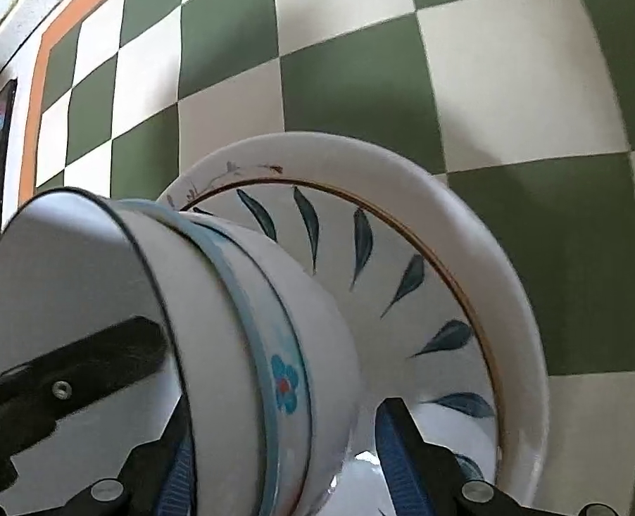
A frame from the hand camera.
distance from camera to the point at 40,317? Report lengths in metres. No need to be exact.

around 0.11 metres

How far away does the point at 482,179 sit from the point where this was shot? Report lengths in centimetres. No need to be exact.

around 16 centimetres

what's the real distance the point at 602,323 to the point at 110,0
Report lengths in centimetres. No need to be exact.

around 42 centimetres

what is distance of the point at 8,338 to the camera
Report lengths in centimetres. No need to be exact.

around 11 centimetres

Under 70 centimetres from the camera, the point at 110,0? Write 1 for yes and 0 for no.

1

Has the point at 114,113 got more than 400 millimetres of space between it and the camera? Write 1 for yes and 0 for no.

0

